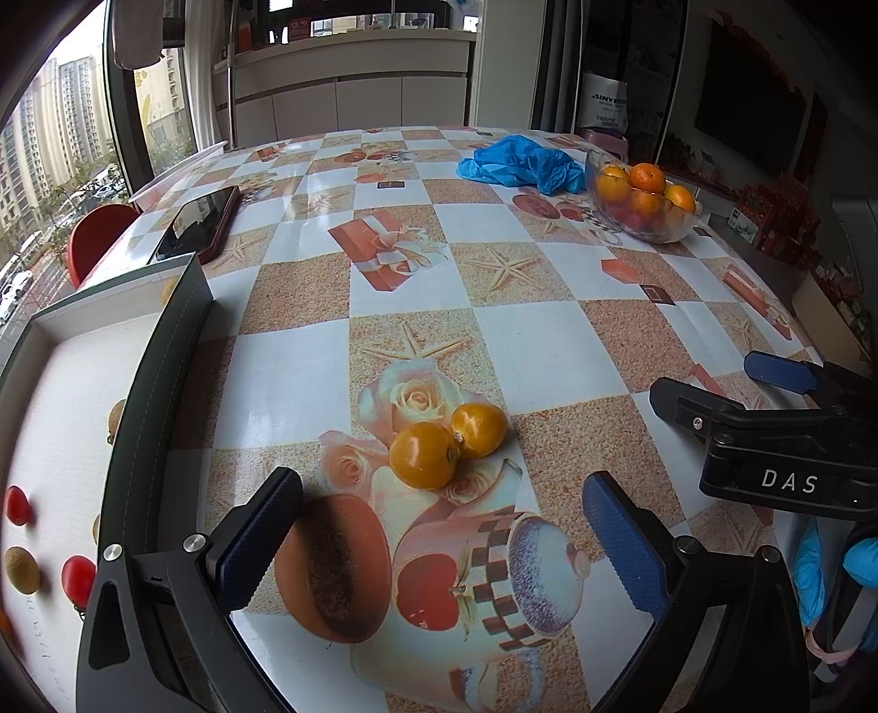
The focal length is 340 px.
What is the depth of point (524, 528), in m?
0.108
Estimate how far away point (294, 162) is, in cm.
34.9
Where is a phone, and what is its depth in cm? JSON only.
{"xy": [199, 228], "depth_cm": 22.3}
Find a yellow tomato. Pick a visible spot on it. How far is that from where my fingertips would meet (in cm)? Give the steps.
Where the fingertips would meet: at (442, 463), depth ≈ 13.1 cm
Yellow tomato: at (477, 426), depth ≈ 11.5 cm
Ahead = object depth - fingertip depth = 11.5 - 13.1 = -1.6 cm
Right of the fingertips ≈ 1.2 cm
Down from the fingertips ≈ -1.7 cm
Distance = √(ahead² + right² + down²) = √((-1.6)² + 1.2² + (-1.7)²) = 2.6 cm
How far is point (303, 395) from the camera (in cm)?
13.6
